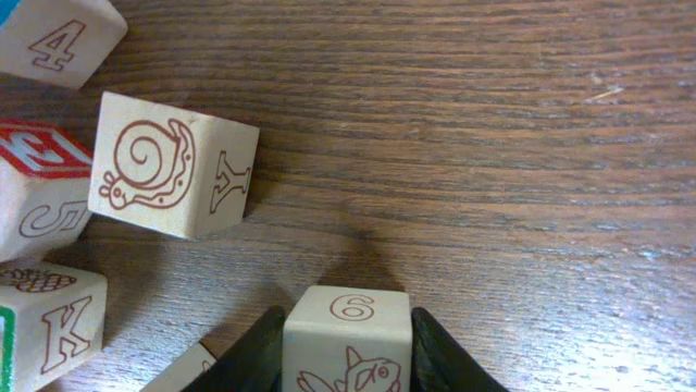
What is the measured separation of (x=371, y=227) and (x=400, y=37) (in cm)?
5.7

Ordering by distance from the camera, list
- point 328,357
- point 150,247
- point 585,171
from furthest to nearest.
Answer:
point 150,247
point 585,171
point 328,357

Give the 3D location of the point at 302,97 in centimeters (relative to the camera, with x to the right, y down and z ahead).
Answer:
(-1.3, -3.0, 11.0)

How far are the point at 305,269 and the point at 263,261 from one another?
0.01 meters

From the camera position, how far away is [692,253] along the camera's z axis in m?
0.10

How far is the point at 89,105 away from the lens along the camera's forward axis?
0.401 feet

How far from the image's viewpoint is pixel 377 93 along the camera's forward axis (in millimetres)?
106

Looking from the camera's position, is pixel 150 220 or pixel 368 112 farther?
pixel 368 112

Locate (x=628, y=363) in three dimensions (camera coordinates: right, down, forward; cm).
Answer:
(8.1, 4.8, 10.0)

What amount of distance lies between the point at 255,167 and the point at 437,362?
3.07 inches

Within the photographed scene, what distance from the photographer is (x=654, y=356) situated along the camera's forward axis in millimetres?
99

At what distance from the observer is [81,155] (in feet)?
0.38

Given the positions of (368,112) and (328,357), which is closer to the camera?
(328,357)

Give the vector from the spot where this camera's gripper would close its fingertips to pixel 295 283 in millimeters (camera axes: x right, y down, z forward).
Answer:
(-16, -6, 20)

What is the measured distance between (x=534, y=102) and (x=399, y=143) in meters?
0.04

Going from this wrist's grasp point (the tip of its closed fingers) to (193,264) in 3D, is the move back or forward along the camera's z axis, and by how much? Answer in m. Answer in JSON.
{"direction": "forward", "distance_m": 0.025}

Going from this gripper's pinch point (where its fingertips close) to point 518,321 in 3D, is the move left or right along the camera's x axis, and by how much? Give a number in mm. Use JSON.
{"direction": "right", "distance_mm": 52}

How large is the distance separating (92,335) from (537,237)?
0.15 m

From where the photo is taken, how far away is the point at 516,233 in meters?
0.10

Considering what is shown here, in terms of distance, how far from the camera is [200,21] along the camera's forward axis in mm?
114

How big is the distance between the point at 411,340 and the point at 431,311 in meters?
0.04

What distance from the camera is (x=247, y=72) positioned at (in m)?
0.11

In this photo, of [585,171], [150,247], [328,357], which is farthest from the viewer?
[150,247]

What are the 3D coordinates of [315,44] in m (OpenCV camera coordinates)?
(-0.009, -0.046, 0.108)

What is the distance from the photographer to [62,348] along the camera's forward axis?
11.2 cm

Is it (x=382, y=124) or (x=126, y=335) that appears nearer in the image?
(x=382, y=124)

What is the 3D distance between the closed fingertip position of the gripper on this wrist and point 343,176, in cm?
4.3
